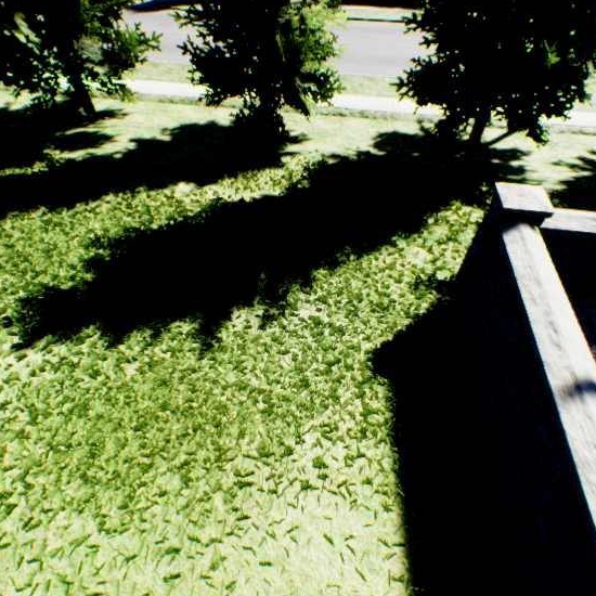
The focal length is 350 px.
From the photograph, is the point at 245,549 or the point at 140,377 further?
the point at 140,377

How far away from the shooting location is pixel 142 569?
2.49 meters

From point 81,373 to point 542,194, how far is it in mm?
5102

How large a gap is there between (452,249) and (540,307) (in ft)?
10.2

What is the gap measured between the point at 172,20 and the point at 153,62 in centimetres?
740

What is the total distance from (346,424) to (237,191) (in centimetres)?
580

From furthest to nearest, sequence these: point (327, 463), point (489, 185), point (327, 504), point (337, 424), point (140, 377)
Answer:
point (489, 185)
point (140, 377)
point (337, 424)
point (327, 463)
point (327, 504)

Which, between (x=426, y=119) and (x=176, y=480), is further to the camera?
(x=426, y=119)

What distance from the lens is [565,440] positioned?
1997 mm

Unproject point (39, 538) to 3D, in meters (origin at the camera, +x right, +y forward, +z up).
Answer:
(-2.02, 2.67, -1.89)

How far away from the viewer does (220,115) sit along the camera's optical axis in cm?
1091

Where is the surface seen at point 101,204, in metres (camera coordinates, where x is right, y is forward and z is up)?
(-3.67, 6.73, 1.72)

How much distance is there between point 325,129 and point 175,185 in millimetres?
4859

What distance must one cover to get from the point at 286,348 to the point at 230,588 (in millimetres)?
2270

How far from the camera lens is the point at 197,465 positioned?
3010 millimetres

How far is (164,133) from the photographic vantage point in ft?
33.0

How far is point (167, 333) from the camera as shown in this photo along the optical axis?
429cm

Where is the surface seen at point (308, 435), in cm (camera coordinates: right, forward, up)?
(10, 326, -133)

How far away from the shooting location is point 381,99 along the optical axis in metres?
11.5

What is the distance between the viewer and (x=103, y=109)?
440 inches

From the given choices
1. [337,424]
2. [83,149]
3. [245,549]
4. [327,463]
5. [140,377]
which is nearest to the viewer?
[245,549]

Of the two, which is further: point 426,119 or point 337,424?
point 426,119

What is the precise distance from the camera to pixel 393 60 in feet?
47.9
